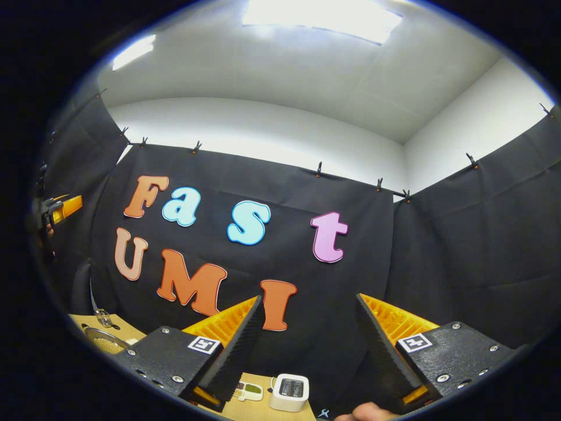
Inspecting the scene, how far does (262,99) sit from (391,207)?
215.4cm

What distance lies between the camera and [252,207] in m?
0.847

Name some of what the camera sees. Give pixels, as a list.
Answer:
- small glass jar (104, 318)
- white box-shaped appliance (289, 393)
- small white tray (249, 390)

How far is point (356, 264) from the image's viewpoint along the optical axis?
759mm

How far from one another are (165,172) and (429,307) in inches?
59.67

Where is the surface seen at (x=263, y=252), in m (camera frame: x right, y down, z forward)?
(-0.073, 0.201, 0.767)

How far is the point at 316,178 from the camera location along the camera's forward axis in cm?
92.8

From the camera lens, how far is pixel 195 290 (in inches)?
27.50

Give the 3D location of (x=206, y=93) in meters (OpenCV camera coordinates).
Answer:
(-1.087, -1.780, 1.927)

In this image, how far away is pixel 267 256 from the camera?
76.0cm

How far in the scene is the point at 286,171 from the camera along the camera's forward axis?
0.938 meters

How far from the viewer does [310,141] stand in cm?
178.6

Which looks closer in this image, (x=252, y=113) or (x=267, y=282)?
(x=267, y=282)

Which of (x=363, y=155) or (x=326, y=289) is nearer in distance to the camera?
(x=326, y=289)

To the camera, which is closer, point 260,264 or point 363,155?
point 260,264

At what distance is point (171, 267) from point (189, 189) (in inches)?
17.32

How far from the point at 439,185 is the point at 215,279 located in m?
1.173

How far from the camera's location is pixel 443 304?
0.423 metres
